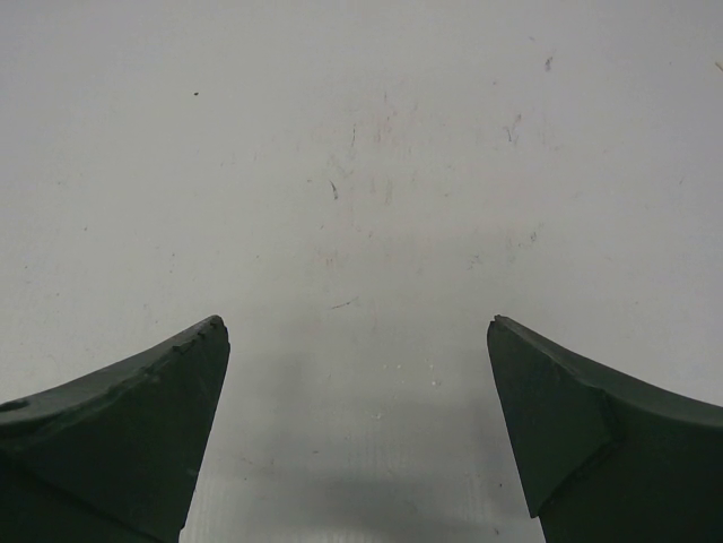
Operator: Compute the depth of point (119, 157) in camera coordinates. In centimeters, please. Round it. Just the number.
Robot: 28
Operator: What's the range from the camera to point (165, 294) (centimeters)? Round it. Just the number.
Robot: 23
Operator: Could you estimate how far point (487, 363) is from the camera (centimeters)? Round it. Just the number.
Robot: 19
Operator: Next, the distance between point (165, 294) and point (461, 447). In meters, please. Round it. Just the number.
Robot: 0.16
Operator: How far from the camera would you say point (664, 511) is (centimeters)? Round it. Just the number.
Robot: 7
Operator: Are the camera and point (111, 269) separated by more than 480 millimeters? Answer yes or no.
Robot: no
